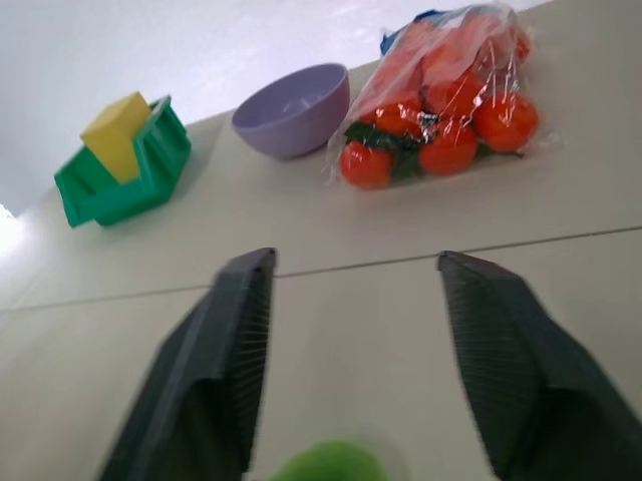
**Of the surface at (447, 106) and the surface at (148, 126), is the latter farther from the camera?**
yes

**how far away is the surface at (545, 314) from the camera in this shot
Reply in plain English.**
Looks like 6.8 centimetres.

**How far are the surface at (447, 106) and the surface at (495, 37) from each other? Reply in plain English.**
Looks like 7.9 centimetres.

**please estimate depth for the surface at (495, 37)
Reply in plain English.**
It's about 30.6 centimetres away.

